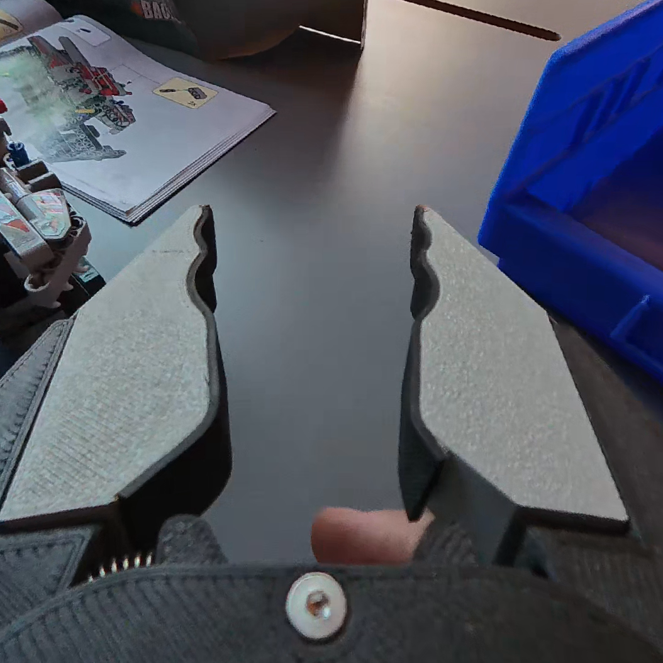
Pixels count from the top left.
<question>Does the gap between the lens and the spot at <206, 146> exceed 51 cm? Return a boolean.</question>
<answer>false</answer>
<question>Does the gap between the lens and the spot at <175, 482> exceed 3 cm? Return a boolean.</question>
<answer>true</answer>
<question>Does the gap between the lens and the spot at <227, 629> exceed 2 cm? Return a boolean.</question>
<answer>true</answer>
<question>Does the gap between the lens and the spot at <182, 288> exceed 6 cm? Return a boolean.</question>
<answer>true</answer>
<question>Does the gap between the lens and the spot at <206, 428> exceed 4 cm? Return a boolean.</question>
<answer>true</answer>
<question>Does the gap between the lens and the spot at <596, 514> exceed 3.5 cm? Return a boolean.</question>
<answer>true</answer>
